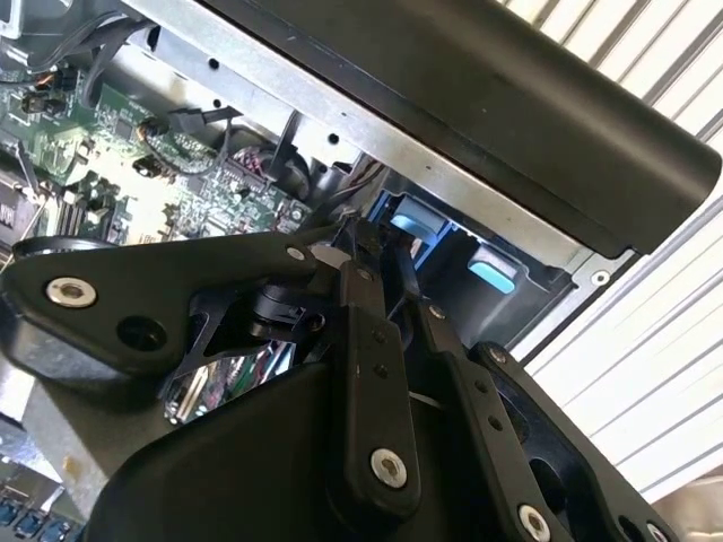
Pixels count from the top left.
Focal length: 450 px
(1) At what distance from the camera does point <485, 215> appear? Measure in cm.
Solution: 13.0cm
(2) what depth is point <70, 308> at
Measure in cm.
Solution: 6.5cm
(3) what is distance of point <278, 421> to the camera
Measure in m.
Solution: 0.071m
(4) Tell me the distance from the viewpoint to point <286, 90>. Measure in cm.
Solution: 12.5cm
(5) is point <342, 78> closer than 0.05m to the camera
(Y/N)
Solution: N
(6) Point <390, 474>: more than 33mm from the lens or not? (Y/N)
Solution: Y
